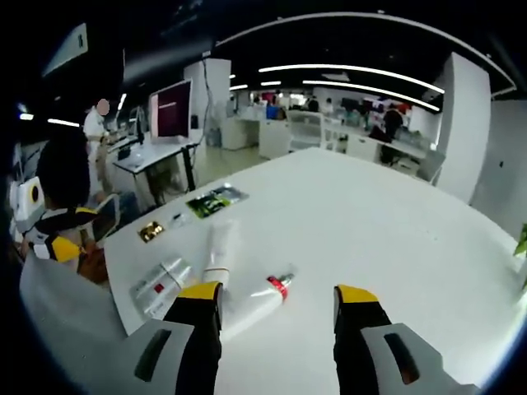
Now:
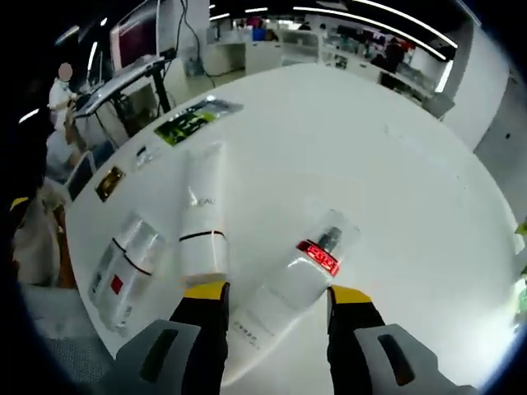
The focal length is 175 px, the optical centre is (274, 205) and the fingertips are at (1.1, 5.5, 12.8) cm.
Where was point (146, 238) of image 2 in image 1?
[183, 268]
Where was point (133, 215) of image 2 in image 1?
[175, 254]
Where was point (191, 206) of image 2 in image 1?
[213, 262]
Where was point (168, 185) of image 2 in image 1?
[197, 244]
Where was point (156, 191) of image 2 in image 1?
[188, 245]
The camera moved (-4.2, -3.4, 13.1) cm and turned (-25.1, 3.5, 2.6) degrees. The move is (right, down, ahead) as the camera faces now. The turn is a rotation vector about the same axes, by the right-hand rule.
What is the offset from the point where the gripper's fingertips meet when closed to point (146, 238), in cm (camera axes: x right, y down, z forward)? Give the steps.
Same point in image 1: (183, 268)
Lens distortion: too large to triangulate
Depth by eye ≈ 13.3 cm
Right of the camera ≈ -12.3 cm
Down from the camera ≈ 3.1 cm
From the fingertips = (right, down, depth) − fingertips = (-12.3, 3.1, 13.3) − (1.1, 5.5, 12.8) = (-13.4, -2.4, 0.5) cm
Between the fingers? no
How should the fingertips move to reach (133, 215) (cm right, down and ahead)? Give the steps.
Same point in image 1: (175, 254)
Lens distortion: too large to triangulate
Depth by eye ≈ 14.3 cm
Right of the camera ≈ -15.1 cm
Down from the camera ≈ 1.0 cm
From the fingertips = (right, down, depth) − fingertips = (-15.1, 1.0, 14.3) − (1.1, 5.5, 12.8) = (-16.2, -4.5, 1.5) cm
Between the fingers? no
